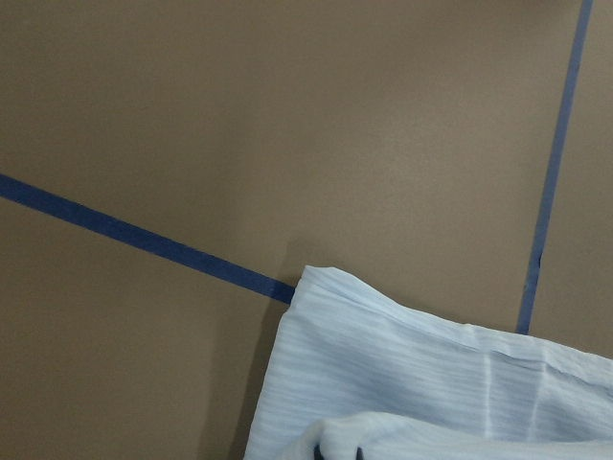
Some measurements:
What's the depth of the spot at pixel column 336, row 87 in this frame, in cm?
The spot at pixel column 336, row 87 lies at roughly 27.0 cm from the camera.
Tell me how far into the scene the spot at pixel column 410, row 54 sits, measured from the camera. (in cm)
The camera sees the spot at pixel column 410, row 54 at a depth of 29.0 cm.
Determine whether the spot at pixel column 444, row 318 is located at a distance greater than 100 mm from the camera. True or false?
True
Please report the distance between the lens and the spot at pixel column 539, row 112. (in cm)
From where the picture was taken, the spot at pixel column 539, row 112 is about 31.9 cm away.
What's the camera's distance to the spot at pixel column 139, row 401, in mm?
Looking through the camera, the spot at pixel column 139, row 401 is about 213 mm away.
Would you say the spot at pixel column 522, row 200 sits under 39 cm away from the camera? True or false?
True
